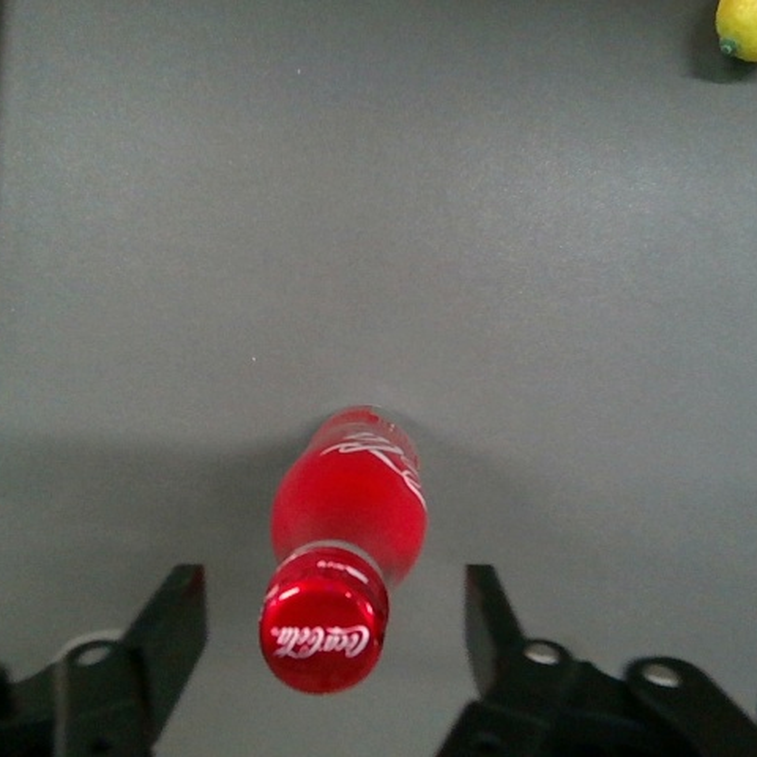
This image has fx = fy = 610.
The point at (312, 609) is 17.9cm above the tabletop.
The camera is 30.6cm above the tabletop.
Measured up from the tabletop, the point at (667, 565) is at 0.0cm.
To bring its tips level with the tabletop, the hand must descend 15.7cm.
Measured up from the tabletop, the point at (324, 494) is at 12.3cm.
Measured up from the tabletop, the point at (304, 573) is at 17.4cm.
